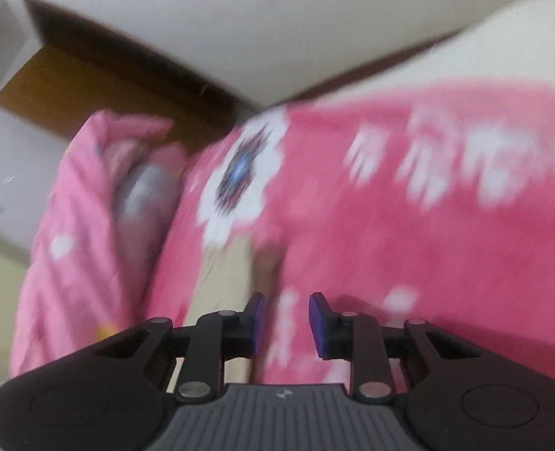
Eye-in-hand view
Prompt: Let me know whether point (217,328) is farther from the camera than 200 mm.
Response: Nope.

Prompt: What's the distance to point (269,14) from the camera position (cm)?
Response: 101.3 cm.

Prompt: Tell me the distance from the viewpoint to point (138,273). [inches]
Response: 24.2 in.

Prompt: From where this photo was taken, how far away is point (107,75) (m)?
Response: 2.176 m.

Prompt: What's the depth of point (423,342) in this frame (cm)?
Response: 7.4 cm.

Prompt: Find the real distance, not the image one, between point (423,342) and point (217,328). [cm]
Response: 5.9 cm.

